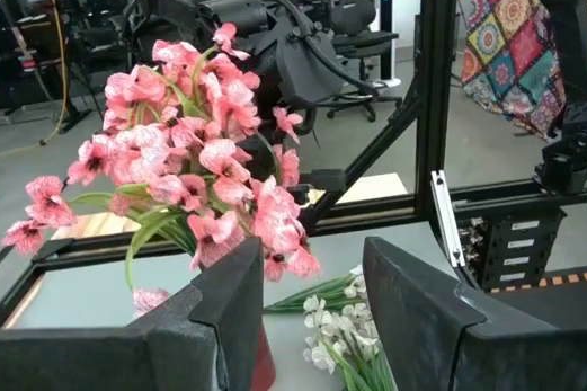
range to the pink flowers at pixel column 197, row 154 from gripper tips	12 cm
